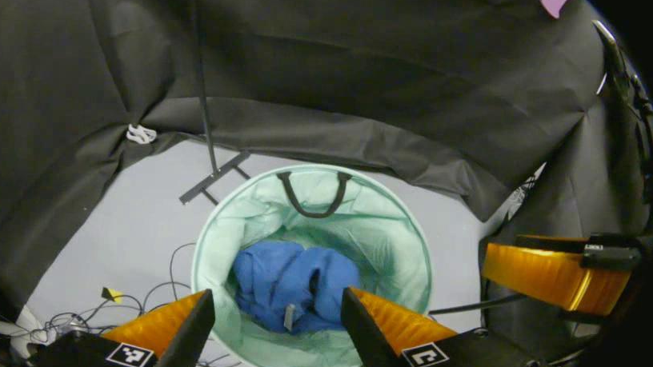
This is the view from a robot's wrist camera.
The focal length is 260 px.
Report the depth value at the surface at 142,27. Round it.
around 0.48 metres
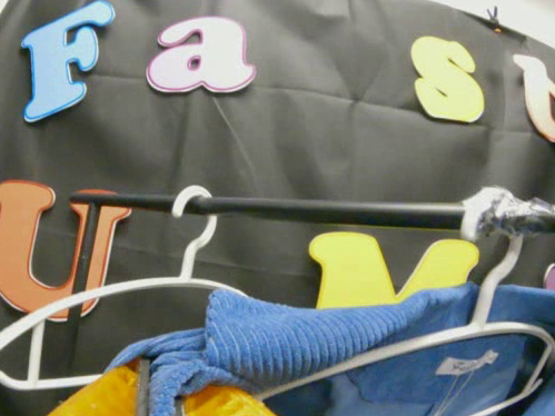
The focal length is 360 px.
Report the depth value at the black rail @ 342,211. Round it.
around 0.23 metres
